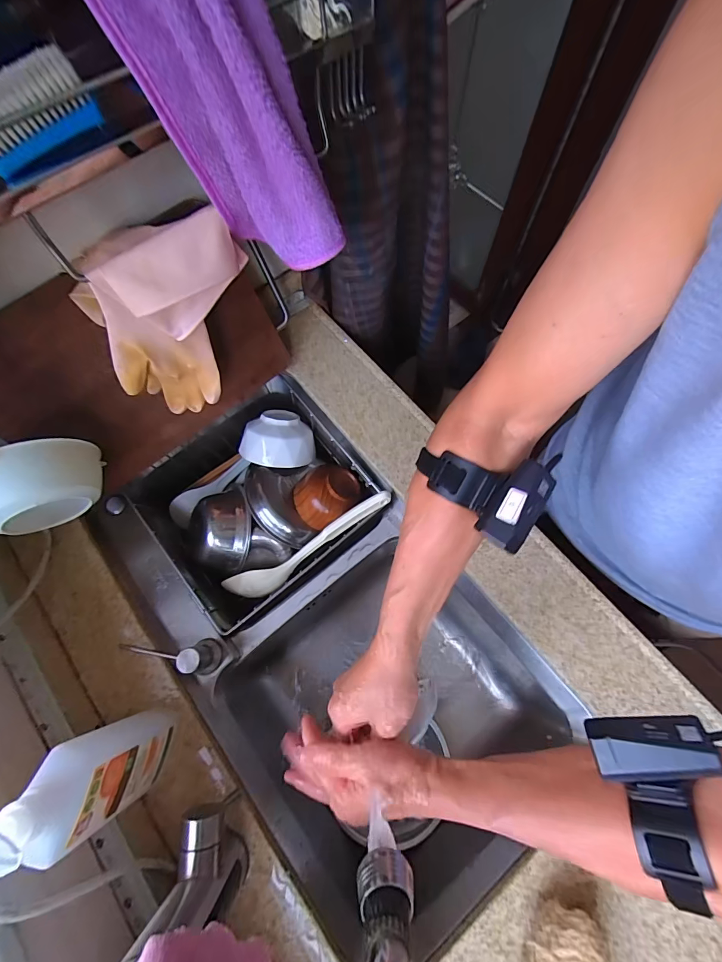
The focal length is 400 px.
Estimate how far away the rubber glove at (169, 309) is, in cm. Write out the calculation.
Opposite edges: (198, 211), (198, 412)
True size parallel to the image plane ≈ 22.0 cm
Size in the image = 412 − 211 = 201 px
Distance from the camera = focal length × true size ÷ size in the image = 400 × 22.0 ÷ 201 = 43.8 cm
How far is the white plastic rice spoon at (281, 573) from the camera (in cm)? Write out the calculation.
Opposite edges: (227, 592), (390, 498)
True size parallel to the image plane ≈ 27.8 cm
Size in the image = √((390 − 227)² + (592 − 498)²) = 188 px
Distance from the camera = focal length × true size ÷ size in the image = 400 × 27.8 ÷ 188 = 59.1 cm
